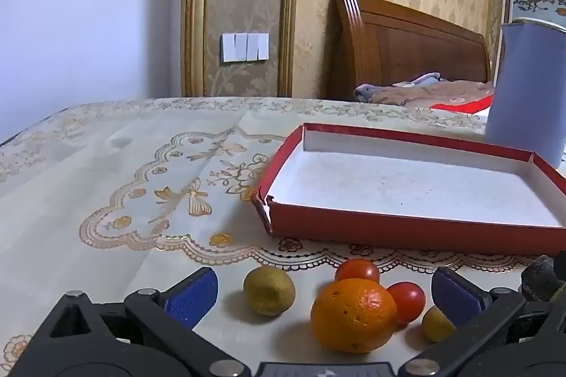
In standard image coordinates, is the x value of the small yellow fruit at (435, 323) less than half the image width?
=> no
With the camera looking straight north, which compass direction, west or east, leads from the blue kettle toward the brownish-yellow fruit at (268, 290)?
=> west
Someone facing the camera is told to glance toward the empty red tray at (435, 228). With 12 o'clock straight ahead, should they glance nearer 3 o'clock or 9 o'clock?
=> 9 o'clock
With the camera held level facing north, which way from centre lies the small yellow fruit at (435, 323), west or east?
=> east
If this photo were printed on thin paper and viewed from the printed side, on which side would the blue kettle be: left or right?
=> right
